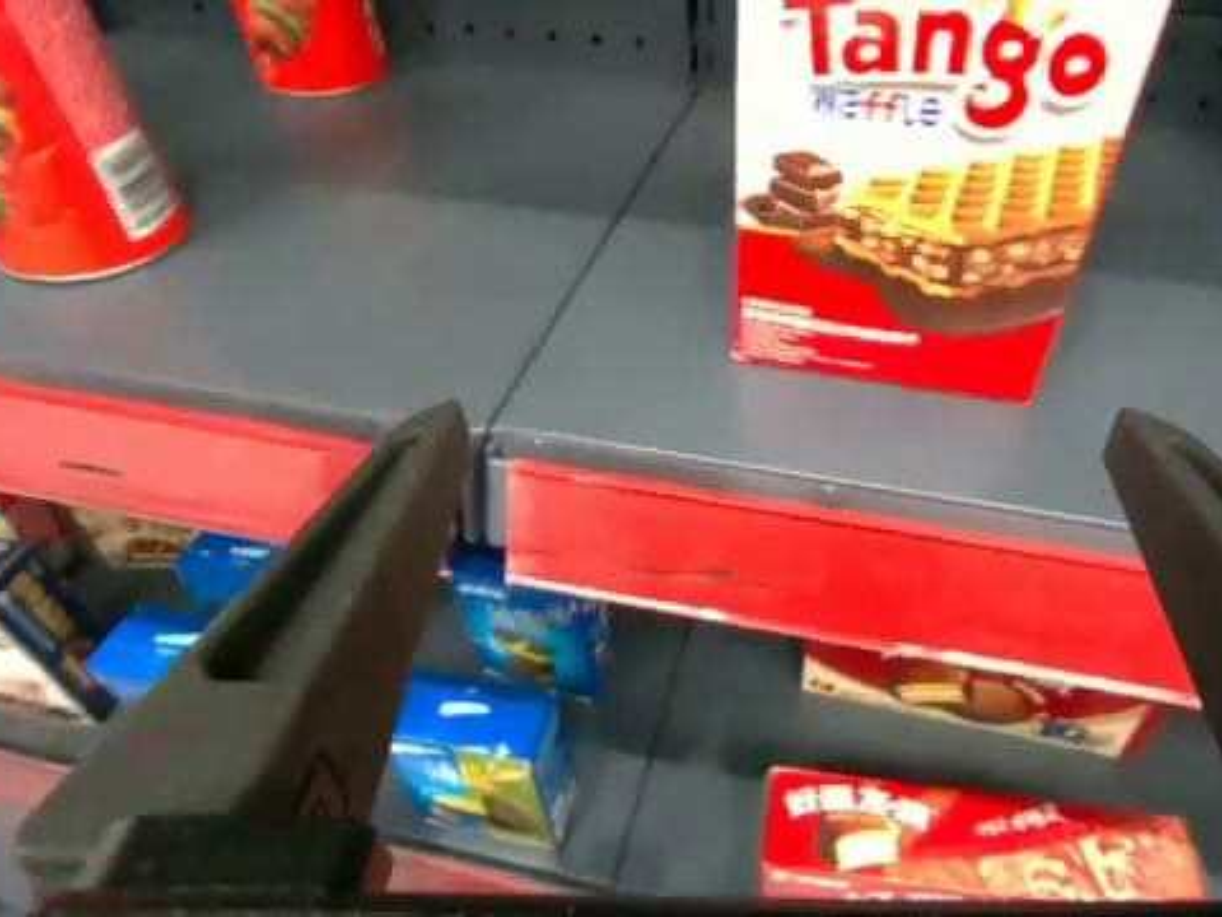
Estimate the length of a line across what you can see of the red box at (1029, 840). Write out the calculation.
Actual size ≈ 26.1 cm
Edge pixels: (764, 831), (1194, 846)
Size in pixels = sqrt((1194 - 764)^2 + (846 - 831)^2) = 430 px
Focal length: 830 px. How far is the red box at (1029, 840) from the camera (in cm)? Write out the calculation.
Distance = focal length * actual size / size in pixels = 830 * 26.1 / 430 = 50.4 cm
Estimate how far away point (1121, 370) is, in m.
0.301
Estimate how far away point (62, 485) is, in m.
0.310
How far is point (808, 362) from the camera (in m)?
0.304
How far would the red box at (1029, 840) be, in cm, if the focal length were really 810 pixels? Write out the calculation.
Distance = focal length * actual size / size in pixels = 810 * 26.1 / 430 = 49.2 cm
